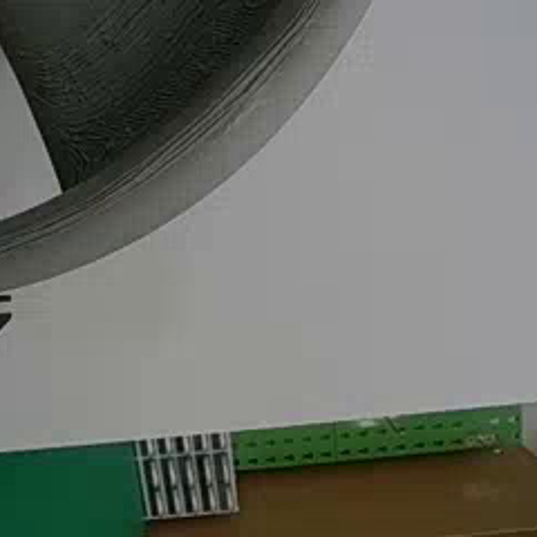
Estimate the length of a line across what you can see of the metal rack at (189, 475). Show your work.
Real span ≈ 21.8 cm
Edges: (142, 481), (233, 471)
Span in pixels = √((233 − 142)² + (481 − 471)²) = 92 px
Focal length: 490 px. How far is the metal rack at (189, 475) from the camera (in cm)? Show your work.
Depth = focal length × real span ÷ span in pixels = 490 × 21.8 ÷ 92 = 116.1 cm
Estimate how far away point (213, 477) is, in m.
1.145
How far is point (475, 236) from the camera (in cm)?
30.5
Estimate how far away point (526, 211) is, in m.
0.301
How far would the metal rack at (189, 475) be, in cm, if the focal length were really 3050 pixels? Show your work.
Depth = focal length × real span ÷ span in pixels = 3050 × 21.8 ÷ 92 = 722.7 cm
